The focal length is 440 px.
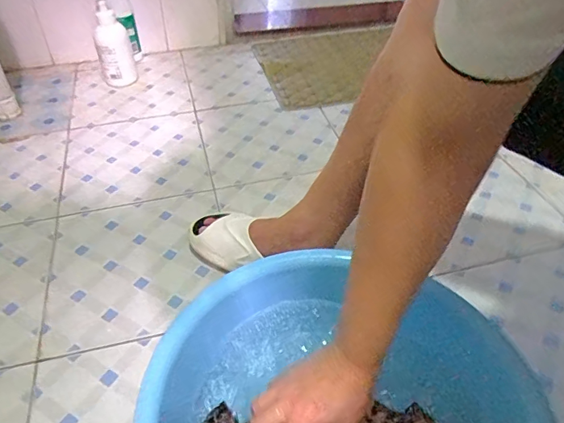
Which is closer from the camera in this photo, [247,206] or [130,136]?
[247,206]

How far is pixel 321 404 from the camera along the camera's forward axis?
0.426 meters

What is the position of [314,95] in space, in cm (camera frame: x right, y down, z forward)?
(8.1, -29.5, 111.7)

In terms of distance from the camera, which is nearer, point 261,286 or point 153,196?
point 261,286

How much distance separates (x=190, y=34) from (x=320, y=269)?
1.007m

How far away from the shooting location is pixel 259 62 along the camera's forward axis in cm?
121.1

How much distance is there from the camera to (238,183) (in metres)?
0.879

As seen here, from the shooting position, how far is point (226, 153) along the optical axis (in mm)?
947

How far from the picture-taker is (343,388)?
425mm

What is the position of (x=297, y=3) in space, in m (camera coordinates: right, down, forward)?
(0.077, -1.082, 2.286)

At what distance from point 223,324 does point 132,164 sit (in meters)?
0.507

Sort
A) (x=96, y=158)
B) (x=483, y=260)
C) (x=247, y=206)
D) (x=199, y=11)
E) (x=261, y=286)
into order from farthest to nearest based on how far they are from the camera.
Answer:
(x=199, y=11)
(x=96, y=158)
(x=247, y=206)
(x=483, y=260)
(x=261, y=286)

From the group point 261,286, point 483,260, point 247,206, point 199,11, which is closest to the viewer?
point 261,286

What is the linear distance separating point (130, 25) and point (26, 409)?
0.984m

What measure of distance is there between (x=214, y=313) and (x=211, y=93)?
759mm

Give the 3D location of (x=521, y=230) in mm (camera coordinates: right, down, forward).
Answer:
(408, 33, 772)

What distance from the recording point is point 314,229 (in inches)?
23.98

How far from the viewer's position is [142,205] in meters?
0.824

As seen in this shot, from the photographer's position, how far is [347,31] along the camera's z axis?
4.570 feet

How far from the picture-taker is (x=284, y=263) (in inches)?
21.33

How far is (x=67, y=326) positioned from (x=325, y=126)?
680mm

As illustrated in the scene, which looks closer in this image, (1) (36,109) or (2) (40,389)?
(2) (40,389)

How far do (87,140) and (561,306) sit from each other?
0.963 metres
